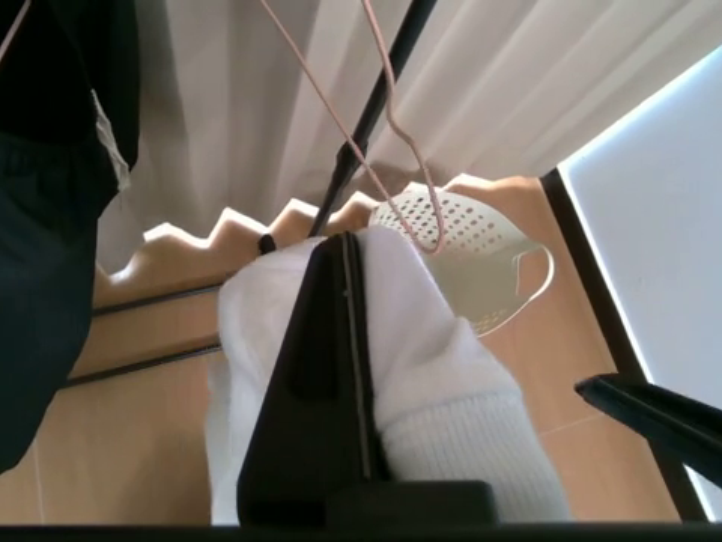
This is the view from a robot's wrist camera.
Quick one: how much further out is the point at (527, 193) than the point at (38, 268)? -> 1.32 metres
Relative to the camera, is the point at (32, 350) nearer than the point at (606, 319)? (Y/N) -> Y
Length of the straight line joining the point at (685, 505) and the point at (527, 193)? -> 1.02 metres
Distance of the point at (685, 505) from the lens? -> 1.44 metres
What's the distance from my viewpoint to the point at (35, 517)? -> 1.02 metres
